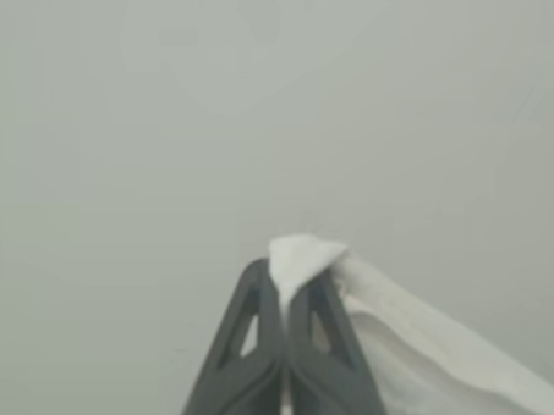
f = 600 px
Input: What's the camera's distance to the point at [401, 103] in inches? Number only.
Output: 20.2
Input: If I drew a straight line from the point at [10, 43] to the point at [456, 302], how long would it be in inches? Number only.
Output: 17.5
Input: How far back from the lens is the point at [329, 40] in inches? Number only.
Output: 20.0
